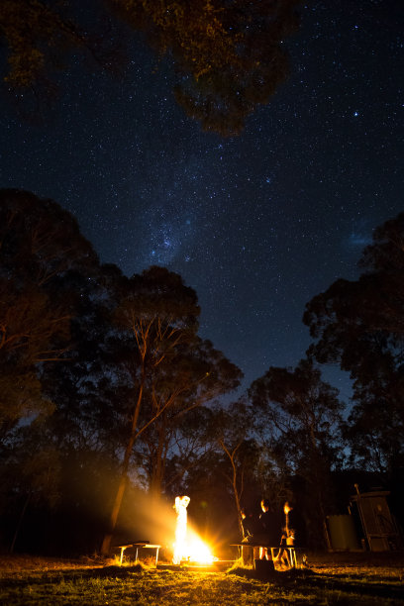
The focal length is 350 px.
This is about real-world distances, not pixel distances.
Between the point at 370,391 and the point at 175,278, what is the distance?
12.0 m

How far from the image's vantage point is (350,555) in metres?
13.9

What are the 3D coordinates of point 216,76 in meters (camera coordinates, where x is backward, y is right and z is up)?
(-7.02, 0.29, 4.55)

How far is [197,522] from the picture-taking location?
29.6 metres

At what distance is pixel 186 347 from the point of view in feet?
69.9

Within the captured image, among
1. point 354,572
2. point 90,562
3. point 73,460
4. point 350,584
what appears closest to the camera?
point 350,584

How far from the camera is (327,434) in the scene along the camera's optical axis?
23031 mm

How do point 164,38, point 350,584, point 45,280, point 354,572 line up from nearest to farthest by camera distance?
point 350,584 → point 164,38 → point 354,572 → point 45,280

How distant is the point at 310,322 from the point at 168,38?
17267mm

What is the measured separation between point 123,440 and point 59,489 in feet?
15.1

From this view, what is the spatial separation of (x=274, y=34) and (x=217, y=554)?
72.0ft

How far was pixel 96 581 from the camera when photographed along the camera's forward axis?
19.6ft

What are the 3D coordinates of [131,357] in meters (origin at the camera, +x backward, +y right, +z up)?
(-21.12, -4.28, -3.32)

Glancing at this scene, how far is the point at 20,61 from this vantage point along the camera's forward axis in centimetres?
570

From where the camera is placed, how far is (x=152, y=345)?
18.9 m

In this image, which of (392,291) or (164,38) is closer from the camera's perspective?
(164,38)

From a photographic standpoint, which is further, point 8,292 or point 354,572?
point 8,292

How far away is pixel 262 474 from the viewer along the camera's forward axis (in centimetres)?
2498

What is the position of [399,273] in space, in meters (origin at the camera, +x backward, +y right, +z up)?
(-15.02, 8.50, 1.26)

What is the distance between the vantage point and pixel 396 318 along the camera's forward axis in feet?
51.2

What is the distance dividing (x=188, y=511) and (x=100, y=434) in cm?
1212

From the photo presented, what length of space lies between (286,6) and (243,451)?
84.2 ft

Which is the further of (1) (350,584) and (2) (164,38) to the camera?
(2) (164,38)
